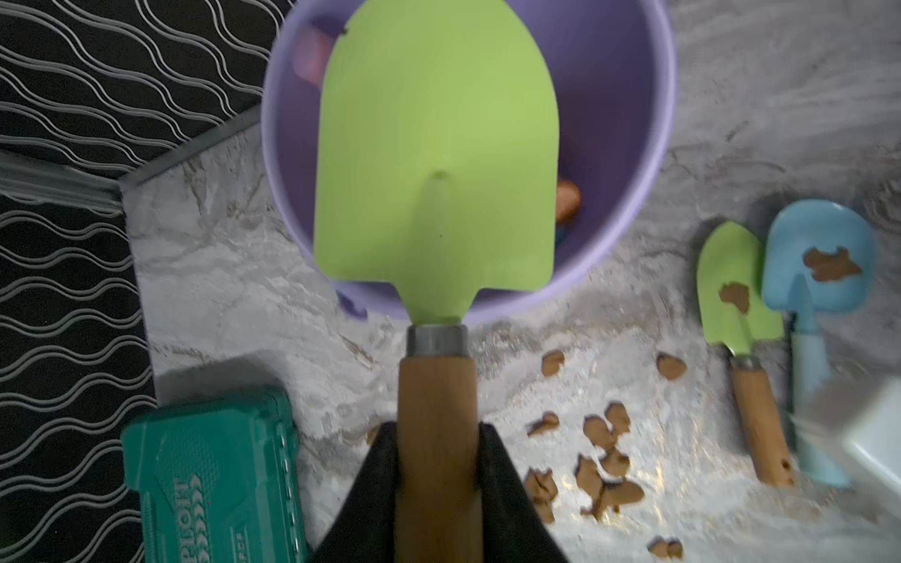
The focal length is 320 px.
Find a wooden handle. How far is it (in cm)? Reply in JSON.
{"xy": [439, 499], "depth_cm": 6.8}
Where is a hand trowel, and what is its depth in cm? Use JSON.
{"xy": [436, 169], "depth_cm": 9.4}
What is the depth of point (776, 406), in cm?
24.9
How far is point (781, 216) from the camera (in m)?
0.258
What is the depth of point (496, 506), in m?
0.060
